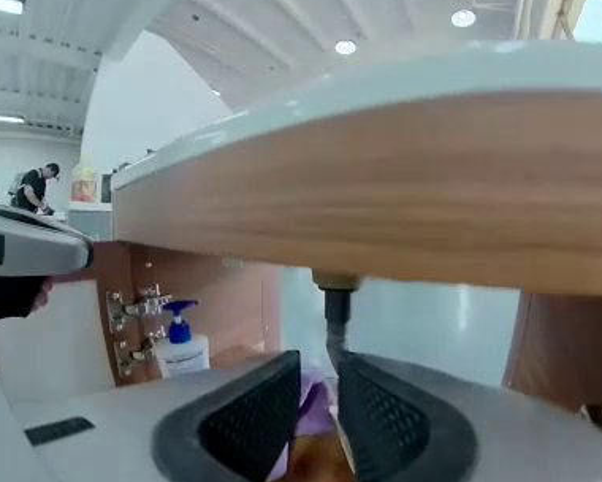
Query: Find the real distance, not the image one, between the white pump bottle at (181, 346) and the drain pipe at (333, 308). In millimetres, please.
Result: 221mm
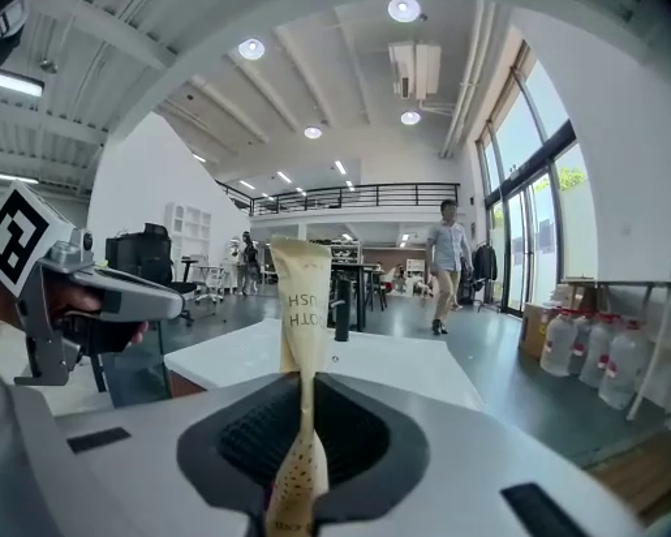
Query: Find the real distance, not the image one, between the spot at (465, 297) and the spot at (392, 366). In millimetres, please.
Result: 5620mm
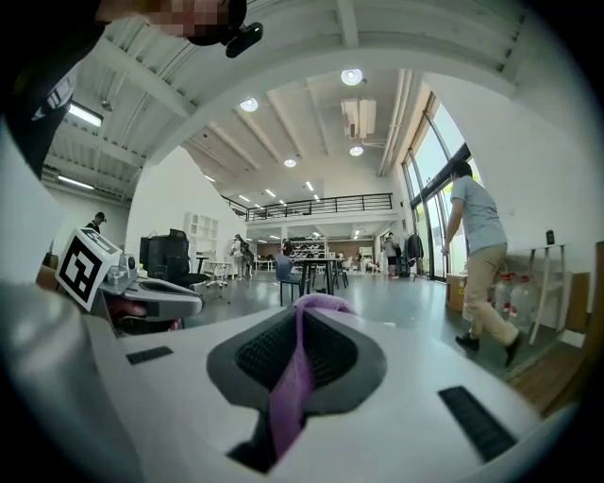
Query: Find the real distance, not the image one, between the spot at (427, 188) and the spot at (308, 117). In millimetres, please.
Result: 4782mm
